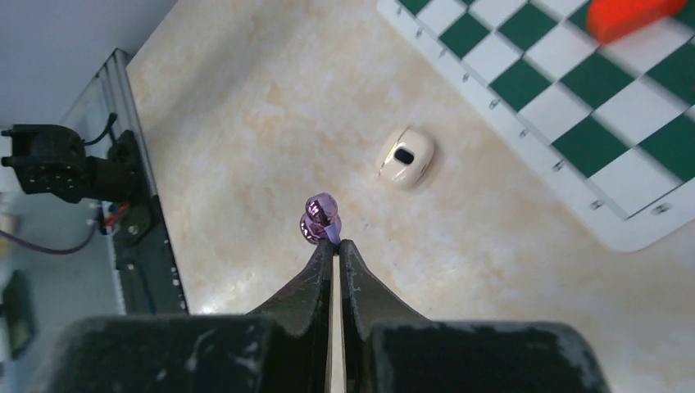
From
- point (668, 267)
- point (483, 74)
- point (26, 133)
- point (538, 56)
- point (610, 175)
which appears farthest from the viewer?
point (26, 133)

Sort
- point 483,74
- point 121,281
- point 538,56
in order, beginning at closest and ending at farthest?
point 538,56 < point 483,74 < point 121,281

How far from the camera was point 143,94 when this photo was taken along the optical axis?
601 mm

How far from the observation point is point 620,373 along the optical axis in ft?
0.752

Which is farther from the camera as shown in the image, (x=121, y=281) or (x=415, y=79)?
(x=121, y=281)

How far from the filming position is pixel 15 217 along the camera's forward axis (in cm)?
75.6

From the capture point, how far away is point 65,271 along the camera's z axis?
2.017 ft

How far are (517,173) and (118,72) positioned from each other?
71.3 cm

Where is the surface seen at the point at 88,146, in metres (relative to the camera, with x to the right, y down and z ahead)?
(-0.486, -0.098, 0.656)

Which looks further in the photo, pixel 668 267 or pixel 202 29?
pixel 202 29

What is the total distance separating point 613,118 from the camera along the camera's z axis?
0.255m

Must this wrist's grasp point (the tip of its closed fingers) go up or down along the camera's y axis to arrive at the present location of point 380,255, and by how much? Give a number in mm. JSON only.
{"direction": "down", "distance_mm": 31}

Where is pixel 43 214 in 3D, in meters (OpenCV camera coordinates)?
(-0.611, 0.032, 0.702)

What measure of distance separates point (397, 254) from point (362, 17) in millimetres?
263

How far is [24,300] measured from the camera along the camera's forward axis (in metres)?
0.668

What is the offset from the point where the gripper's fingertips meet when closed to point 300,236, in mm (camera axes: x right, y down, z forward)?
(-47, 19, 231)

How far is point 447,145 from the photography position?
31.6 centimetres

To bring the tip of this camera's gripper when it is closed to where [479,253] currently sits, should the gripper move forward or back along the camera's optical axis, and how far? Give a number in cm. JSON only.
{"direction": "forward", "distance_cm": 13.8}

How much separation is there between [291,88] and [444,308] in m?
0.299

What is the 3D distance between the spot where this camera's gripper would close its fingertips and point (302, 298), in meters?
0.064

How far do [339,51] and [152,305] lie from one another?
41.5cm

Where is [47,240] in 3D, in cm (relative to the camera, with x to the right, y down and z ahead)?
(-57.4, 7.9, 67.0)

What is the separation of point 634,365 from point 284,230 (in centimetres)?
31.3

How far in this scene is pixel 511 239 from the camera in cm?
27.6

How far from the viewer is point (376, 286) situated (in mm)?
95

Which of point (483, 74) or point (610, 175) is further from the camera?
point (483, 74)

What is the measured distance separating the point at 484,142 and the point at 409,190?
0.251ft
